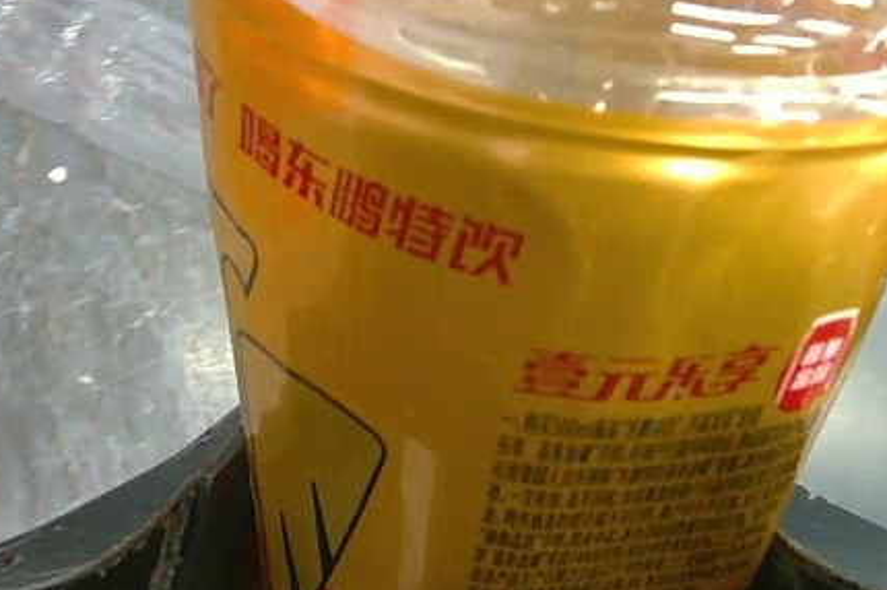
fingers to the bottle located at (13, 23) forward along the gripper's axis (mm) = 237
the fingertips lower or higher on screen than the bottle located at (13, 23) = lower
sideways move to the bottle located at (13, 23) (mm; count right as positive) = -198
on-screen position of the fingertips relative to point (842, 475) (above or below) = above
